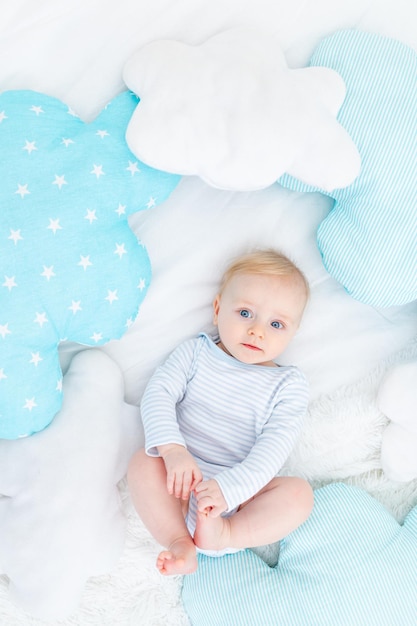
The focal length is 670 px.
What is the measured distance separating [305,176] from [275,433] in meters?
0.46

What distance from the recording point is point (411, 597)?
126 cm

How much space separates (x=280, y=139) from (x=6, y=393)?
2.05 ft

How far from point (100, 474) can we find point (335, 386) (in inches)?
20.0

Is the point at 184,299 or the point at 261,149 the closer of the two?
the point at 261,149

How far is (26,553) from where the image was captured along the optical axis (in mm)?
1199

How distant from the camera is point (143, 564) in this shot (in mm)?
1301

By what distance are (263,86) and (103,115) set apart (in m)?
0.28

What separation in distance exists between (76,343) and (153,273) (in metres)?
0.21

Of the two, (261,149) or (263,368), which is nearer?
(261,149)

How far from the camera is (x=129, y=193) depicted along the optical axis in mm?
1164

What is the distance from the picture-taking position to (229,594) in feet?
4.13

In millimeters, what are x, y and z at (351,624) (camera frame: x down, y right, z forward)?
(569, 261, 1230)

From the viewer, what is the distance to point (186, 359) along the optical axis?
1308 mm

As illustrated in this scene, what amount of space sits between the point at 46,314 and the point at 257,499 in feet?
1.64

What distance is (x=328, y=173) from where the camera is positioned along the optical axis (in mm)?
1159

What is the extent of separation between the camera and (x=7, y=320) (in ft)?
3.65

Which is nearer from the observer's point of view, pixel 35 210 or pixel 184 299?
pixel 35 210

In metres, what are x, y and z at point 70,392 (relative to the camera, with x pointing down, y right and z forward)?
(0.15, -0.26, 1.27)

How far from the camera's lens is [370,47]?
121 cm

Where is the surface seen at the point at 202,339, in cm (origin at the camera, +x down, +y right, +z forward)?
(5, -1, 133)
